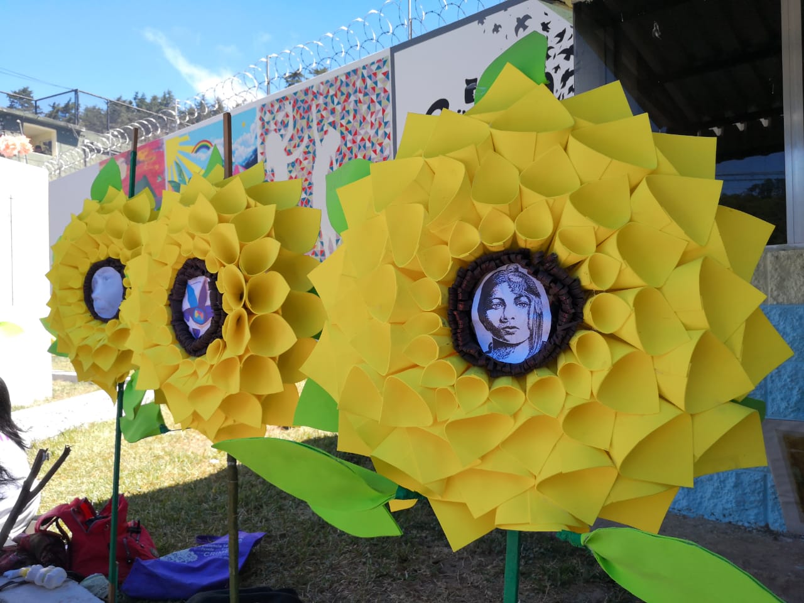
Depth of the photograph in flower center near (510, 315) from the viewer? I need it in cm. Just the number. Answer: 155.3
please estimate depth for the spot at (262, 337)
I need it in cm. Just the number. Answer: 221.3
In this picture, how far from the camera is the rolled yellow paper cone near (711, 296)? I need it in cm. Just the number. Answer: 145.9
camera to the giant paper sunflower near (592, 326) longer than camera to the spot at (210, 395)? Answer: no
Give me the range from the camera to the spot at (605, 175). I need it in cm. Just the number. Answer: 151.0
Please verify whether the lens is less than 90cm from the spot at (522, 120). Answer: no
